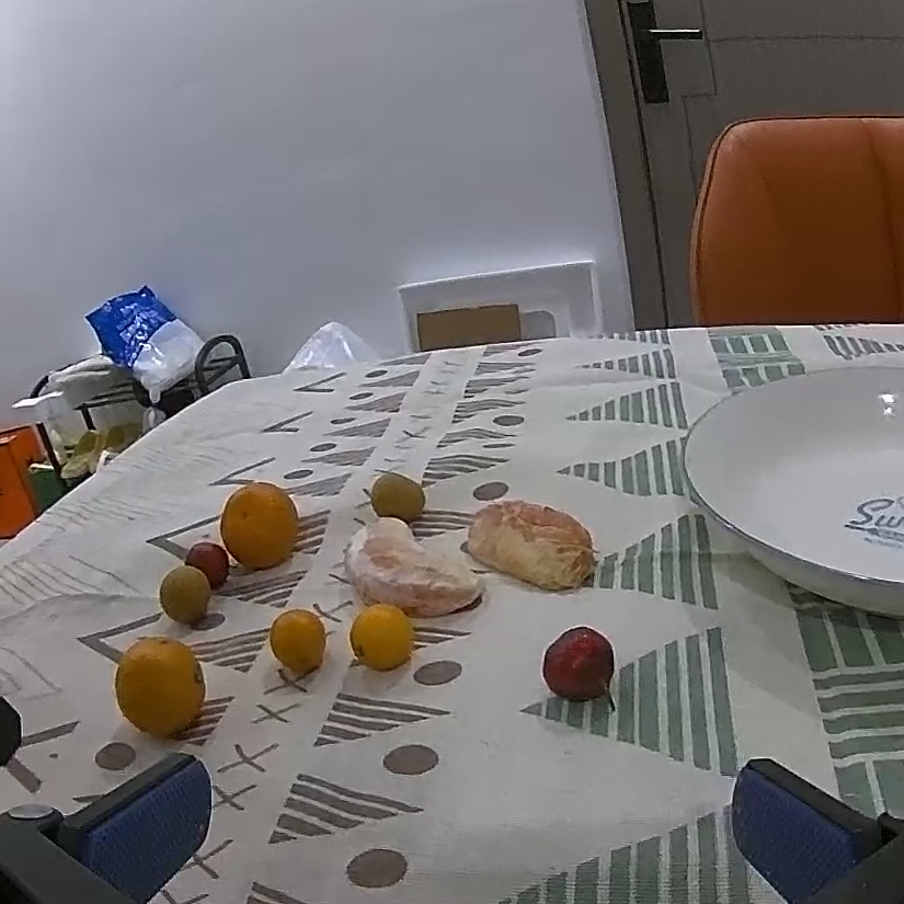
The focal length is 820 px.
(1) To pick up the red fruit at 581,662, how wide is it across, in centimeters? Answer in a sentence.
Solution: The width of the red fruit at 581,662 is 2.5 centimeters.
(2) Find the distance between the red fruit at 581,662 and the camera. Use centimeters. Answer in a sentence.
Solution: The red fruit at 581,662 lies at roughly 27.7 centimeters from the camera.
(3) Guess how far the white plate is from the lens. Use centimeters. Answer in a sentence.
Solution: The z-distance from the camera to the white plate is 35.4 centimeters.
(4) Could you work out the distance between the red fruit at 581,662 and the white plate at 884,489, in centimeters? Answer in a sentence.
Solution: The distance from the red fruit at 581,662 to the white plate at 884,489 is 19.1 centimeters.
